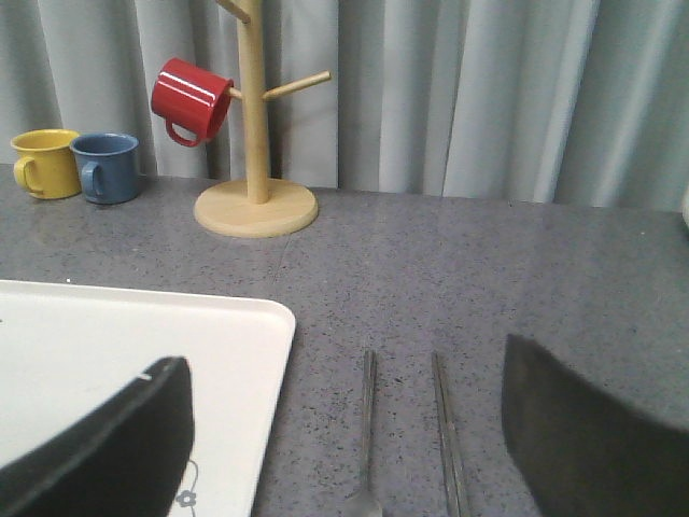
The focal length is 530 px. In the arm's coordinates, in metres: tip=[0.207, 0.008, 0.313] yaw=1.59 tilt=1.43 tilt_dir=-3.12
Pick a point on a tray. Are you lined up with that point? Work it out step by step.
Tray: pixel (75, 341)
Going straight down, the gripper lands: below the picture
Offset right in the picture ≈ -0.219 m
Offset up in the picture ≈ 0.251 m
Picture right, in the arm's axes = (cos(yaw), sin(yaw)) = (cos(1.59), sin(1.59)) = (-0.019, 1.000)
Picture up, in the arm's axes = (-sin(yaw), cos(yaw)) = (-1.000, -0.019)
Move = offset right × picture right + offset up × picture up = -0.219 × (-0.019, 1.000) + 0.251 × (-1.000, -0.019) = (-0.247, -0.224) m
New position = tip + move = (0.207, 0.008) + (-0.247, -0.224) = (-0.040, -0.216) m
Length of the move = √((-0.247)² + (-0.224)²) = 0.333 m
Lined up (within 0.02 m)? 0.333 ≥ 0.02, so no
